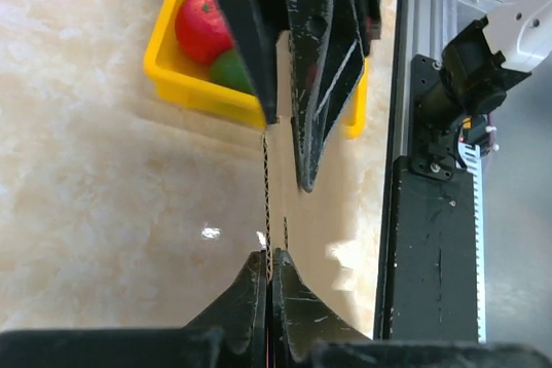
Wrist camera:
fingers to the yellow tray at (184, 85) forward along the gripper's pointing direction (inches): 11
the yellow tray left-right relation to gripper: left
